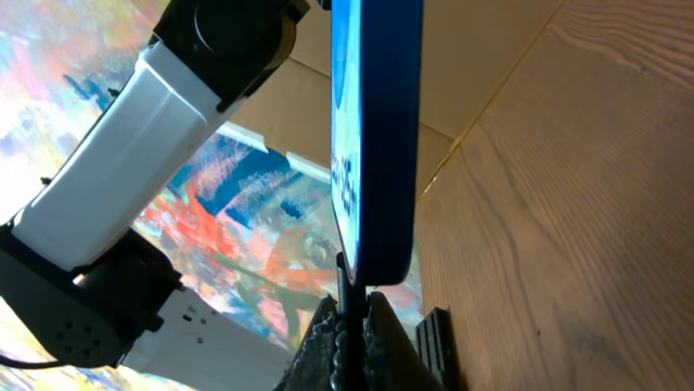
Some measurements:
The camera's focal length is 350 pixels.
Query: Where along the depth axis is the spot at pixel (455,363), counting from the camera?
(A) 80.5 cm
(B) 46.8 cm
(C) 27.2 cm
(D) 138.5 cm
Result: B
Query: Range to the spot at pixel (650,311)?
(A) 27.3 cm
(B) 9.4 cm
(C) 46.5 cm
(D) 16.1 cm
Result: A
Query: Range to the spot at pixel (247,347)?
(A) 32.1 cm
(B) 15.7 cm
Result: A
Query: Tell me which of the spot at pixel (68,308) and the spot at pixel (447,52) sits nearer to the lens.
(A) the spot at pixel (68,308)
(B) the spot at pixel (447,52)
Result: A
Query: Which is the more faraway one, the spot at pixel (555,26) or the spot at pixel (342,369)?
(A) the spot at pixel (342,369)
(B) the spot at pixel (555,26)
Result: B
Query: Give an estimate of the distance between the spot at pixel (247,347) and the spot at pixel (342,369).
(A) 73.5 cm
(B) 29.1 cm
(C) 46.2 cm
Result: B
